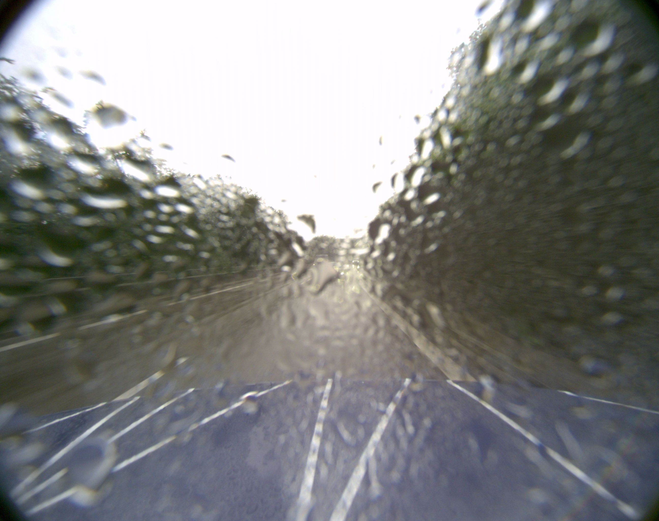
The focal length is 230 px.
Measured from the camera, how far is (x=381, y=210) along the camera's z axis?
2202 centimetres

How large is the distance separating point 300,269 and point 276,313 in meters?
30.9

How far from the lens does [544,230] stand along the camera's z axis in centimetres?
381

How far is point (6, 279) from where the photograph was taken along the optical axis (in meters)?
10.1

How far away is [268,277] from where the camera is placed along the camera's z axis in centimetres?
2350

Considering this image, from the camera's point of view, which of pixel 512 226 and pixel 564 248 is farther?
pixel 512 226

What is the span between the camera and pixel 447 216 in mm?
7595

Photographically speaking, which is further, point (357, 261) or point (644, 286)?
point (357, 261)

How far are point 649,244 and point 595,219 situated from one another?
0.69m

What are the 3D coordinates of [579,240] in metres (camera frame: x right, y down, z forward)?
(3.44, -0.32, 3.20)

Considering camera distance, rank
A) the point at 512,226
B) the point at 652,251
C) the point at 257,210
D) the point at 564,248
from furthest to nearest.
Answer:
the point at 257,210, the point at 512,226, the point at 564,248, the point at 652,251

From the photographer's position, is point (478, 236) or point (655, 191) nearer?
point (655, 191)

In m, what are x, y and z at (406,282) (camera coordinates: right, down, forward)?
(3.32, 0.83, 10.09)

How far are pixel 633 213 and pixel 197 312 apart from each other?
33.1ft

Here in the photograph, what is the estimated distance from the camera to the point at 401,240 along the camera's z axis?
12.9m

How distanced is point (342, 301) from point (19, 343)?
840cm

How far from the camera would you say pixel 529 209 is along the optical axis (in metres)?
4.19

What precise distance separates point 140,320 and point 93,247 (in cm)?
1309

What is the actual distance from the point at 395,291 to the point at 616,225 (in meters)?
8.20

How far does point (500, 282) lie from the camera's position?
4454mm

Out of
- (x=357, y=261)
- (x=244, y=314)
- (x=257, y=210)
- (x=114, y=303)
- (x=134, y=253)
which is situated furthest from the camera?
(x=357, y=261)

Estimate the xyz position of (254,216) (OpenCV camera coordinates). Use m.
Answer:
(-15.94, -9.65, 48.13)

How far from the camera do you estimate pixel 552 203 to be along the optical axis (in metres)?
3.77
